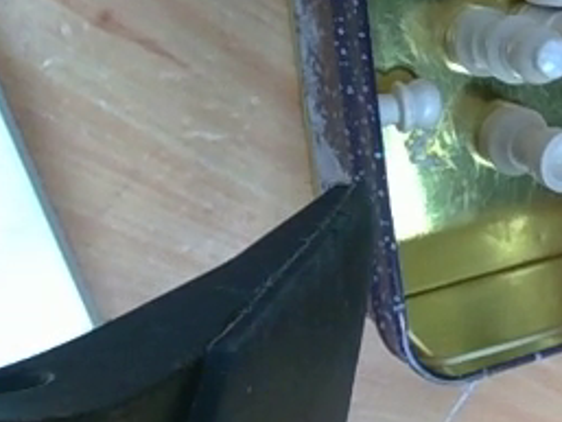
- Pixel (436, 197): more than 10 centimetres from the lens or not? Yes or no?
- yes
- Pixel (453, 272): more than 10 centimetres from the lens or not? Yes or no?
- yes
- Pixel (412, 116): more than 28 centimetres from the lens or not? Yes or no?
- no
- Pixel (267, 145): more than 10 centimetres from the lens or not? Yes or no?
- yes
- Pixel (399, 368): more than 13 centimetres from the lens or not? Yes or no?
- yes
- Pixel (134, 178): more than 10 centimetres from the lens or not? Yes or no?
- yes
